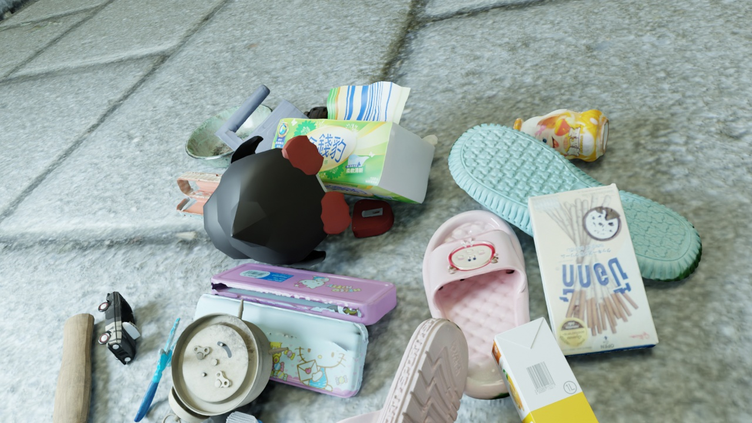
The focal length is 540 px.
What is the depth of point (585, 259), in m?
0.48
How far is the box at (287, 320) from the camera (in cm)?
57.2
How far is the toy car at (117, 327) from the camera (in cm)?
64.0
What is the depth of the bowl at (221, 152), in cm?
91.2
